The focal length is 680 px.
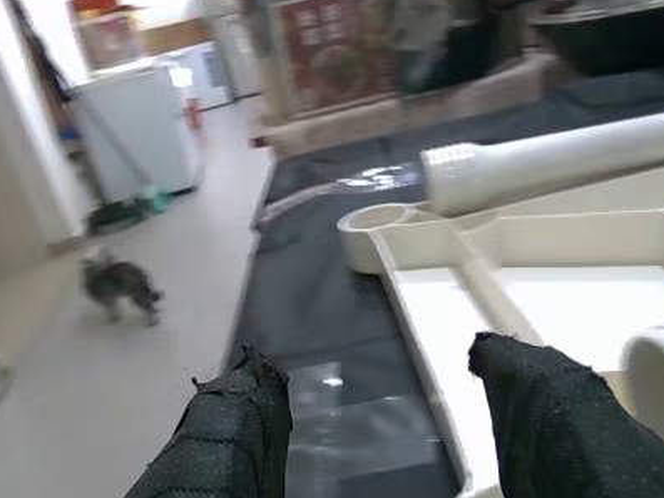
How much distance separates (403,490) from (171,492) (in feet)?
0.79

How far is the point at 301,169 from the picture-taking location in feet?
2.90

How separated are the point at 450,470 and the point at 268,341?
0.20 meters

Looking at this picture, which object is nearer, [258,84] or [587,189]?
[587,189]

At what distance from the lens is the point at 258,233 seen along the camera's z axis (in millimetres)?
696

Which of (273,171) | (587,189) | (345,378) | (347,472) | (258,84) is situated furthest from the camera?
(258,84)

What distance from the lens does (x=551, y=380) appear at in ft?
0.27

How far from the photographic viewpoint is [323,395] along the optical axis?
0.38 meters

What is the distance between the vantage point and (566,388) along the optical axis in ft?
0.27

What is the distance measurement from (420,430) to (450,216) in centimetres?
20.7

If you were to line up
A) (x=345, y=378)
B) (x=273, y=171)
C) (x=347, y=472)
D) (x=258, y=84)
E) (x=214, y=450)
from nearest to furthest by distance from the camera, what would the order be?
1. (x=214, y=450)
2. (x=347, y=472)
3. (x=345, y=378)
4. (x=273, y=171)
5. (x=258, y=84)

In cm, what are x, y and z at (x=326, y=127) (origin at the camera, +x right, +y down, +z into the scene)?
(-0.9, -21.3, 122.6)

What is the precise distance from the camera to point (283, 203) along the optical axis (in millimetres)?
754

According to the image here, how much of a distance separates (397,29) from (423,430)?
100.0 cm

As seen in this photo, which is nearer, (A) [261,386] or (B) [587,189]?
(A) [261,386]

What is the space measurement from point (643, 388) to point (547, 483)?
0.540ft

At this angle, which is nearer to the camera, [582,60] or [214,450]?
[214,450]

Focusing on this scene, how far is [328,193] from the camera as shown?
2.432 feet

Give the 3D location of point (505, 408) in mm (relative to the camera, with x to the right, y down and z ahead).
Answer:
(25, 23, 95)

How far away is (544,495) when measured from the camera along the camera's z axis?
7.8 centimetres

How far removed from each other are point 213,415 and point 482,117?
87.3cm

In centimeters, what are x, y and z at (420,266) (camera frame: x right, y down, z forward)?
(6.3, 1.3, 48.3)

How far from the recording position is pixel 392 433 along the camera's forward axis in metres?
0.33
